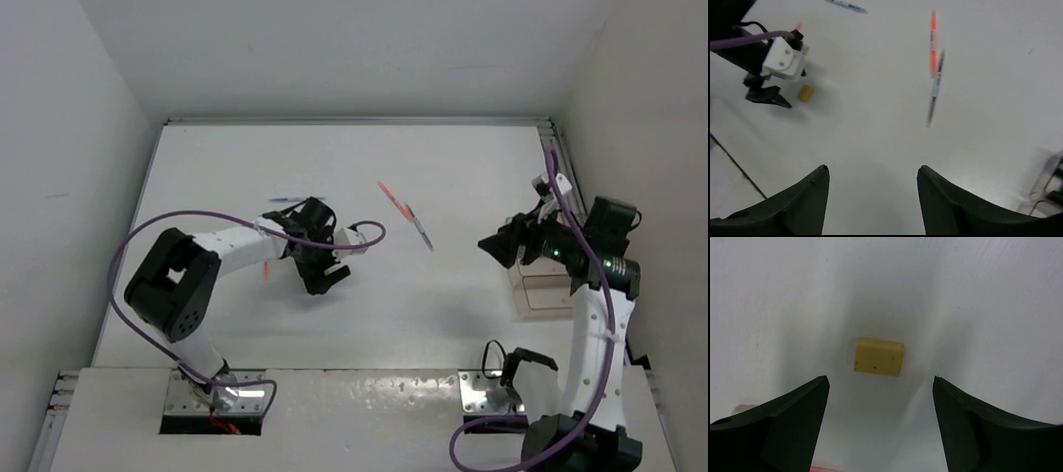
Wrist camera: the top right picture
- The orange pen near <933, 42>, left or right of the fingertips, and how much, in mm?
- To line the gripper up with the orange pen near <933, 42>, it needs to move 111 millimetres right.
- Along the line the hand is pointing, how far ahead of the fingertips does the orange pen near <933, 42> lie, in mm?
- The along-axis distance from the fingertips to the orange pen near <933, 42> works out to 340 millimetres.
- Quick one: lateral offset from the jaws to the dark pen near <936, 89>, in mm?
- The left/right displacement of the dark pen near <936, 89> relative to the tool tip is 107 millimetres right.
